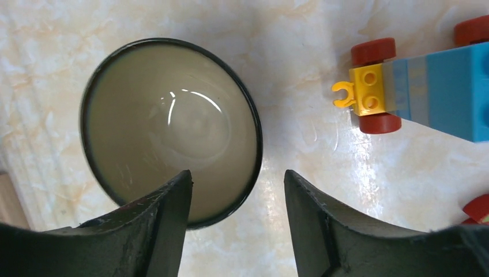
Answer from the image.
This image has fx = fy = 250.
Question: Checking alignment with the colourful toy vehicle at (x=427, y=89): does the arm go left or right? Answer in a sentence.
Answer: To line up with the colourful toy vehicle at (x=427, y=89), the gripper must shift right.

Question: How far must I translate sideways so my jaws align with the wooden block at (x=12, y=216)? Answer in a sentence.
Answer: The sideways correction needed to align the end effector with the wooden block at (x=12, y=216) is 25.8 centimetres to the left.

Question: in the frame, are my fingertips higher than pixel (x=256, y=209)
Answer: Yes.

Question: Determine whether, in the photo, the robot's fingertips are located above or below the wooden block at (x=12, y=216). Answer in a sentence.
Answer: In the photo, the robot's fingertips are above the wooden block at (x=12, y=216).

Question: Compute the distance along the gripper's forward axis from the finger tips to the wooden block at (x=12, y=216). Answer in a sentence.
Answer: Projected onto the approach axis, the distance from the fingertips to the wooden block at (x=12, y=216) comes to 3.5 centimetres.

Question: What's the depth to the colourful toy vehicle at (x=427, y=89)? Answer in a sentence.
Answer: The colourful toy vehicle at (x=427, y=89) sits 10.6 centimetres from the camera.

